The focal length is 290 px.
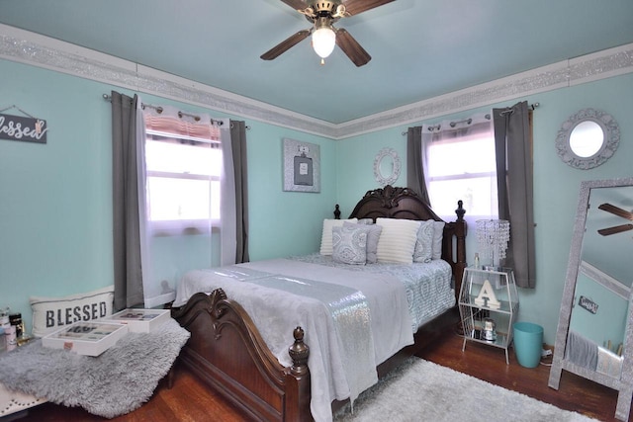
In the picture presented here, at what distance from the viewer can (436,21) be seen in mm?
2008

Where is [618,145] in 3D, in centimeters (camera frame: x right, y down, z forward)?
(244, -53, 238)

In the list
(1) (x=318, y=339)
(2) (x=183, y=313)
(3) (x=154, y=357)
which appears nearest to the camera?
(1) (x=318, y=339)

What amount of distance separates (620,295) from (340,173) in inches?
127

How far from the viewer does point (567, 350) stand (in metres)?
2.12

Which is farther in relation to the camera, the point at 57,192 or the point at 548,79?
the point at 548,79

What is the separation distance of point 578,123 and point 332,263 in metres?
2.50

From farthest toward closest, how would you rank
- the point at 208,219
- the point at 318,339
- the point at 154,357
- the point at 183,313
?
the point at 208,219, the point at 183,313, the point at 154,357, the point at 318,339

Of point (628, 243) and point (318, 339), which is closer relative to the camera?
point (318, 339)

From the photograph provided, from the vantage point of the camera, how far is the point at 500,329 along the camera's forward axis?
9.80ft

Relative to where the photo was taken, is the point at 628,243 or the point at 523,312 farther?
the point at 523,312

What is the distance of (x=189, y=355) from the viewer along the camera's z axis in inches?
93.6

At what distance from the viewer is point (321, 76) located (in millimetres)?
2830

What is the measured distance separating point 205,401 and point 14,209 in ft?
6.29

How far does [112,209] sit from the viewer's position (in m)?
2.50

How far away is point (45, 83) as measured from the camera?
7.32 ft

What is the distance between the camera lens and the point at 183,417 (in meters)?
1.84

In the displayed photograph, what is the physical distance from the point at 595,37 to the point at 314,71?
85.7 inches

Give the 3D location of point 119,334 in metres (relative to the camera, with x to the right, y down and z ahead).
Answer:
(-1.39, 0.87, 2.07)

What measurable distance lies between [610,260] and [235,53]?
323 cm

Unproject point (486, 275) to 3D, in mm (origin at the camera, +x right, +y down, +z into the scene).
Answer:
(1603, 607, 2785)

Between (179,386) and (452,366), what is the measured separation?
7.03ft

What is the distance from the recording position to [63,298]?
2242 millimetres
